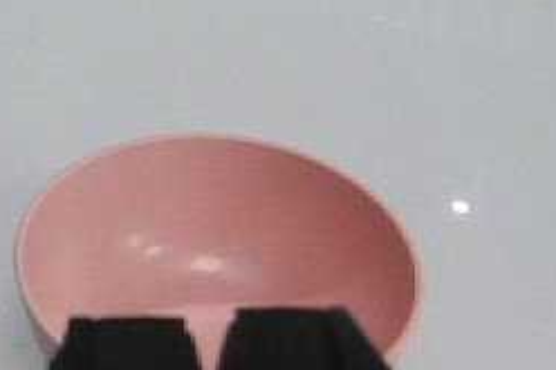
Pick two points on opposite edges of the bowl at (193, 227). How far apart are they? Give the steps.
Actual size ≈ 13.4 cm
Edge pixels: (16, 261), (415, 261)
Apparent size = 415 - 16 = 399 px
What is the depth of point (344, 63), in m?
0.593
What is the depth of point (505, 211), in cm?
49.5
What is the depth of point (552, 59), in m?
0.614
